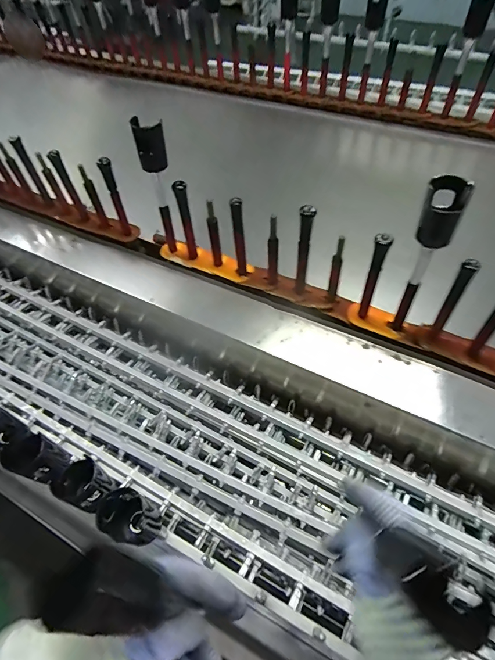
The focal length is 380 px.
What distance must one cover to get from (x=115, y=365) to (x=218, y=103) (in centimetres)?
90.0

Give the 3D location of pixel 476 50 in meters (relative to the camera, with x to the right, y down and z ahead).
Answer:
(0.653, -0.796, 1.088)

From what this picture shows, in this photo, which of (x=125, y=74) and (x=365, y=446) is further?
(x=125, y=74)

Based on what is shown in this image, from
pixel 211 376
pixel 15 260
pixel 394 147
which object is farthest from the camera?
pixel 394 147

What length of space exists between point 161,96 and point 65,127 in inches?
16.34

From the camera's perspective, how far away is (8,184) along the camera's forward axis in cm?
83.7

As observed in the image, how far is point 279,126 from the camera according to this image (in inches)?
41.60

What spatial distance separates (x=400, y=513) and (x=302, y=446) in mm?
160

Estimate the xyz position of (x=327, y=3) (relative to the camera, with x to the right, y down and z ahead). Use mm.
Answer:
(181, -740, 866)

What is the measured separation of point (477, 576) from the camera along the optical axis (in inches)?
19.65

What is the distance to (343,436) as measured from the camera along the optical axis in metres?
0.610

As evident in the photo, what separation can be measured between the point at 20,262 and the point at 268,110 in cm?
78.3

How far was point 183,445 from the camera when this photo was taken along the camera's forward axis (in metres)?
0.618

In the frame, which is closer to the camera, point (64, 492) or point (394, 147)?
point (64, 492)

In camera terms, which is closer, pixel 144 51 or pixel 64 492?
pixel 64 492

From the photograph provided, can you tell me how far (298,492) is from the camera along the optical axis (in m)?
0.576

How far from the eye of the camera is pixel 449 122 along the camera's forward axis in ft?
2.943

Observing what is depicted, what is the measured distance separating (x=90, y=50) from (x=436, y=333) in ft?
4.787

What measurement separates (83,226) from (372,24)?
0.783 meters

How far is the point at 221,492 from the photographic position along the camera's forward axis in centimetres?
55.8

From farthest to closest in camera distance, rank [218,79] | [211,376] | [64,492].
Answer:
1. [218,79]
2. [211,376]
3. [64,492]

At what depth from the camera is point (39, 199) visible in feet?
2.640

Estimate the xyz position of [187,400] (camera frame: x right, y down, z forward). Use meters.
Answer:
(-0.102, 0.121, 0.656)
